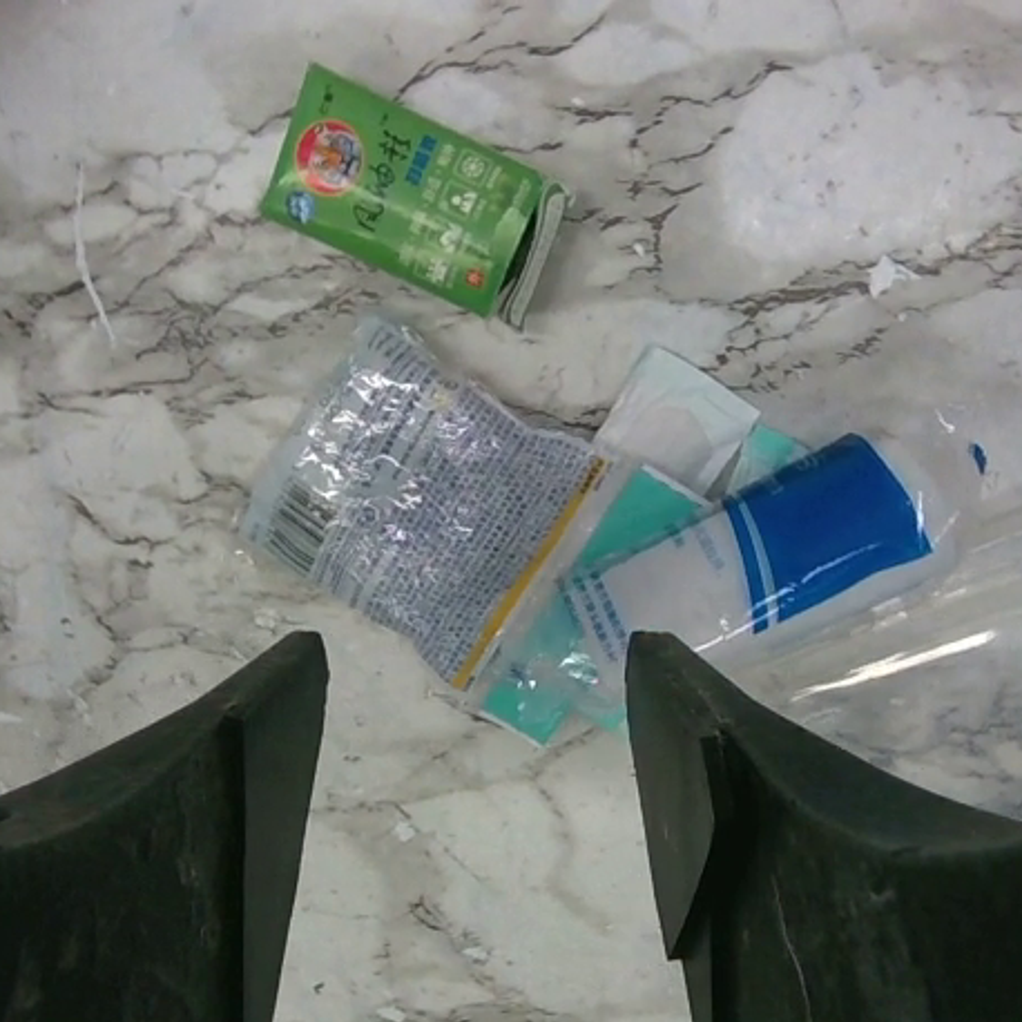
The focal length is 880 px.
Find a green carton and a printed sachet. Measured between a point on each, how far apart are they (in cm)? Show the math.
Green carton: at (425, 217), depth ≈ 18.6 cm
Printed sachet: at (407, 494), depth ≈ 21.1 cm
Offset across the image ≈ 5.8 cm
Depth offset = 21.1 − 18.6 = 2.5 cm
Distance = √(offset across the image² + depth offset²) = √(5.8² + 2.5²) = 6.3 cm
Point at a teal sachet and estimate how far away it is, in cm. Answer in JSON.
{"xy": [637, 514], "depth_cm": 20.8}
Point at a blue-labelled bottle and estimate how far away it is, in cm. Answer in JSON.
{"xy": [813, 536], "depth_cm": 18.2}
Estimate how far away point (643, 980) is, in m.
0.259
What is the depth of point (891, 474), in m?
0.181
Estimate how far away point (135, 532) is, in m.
0.239
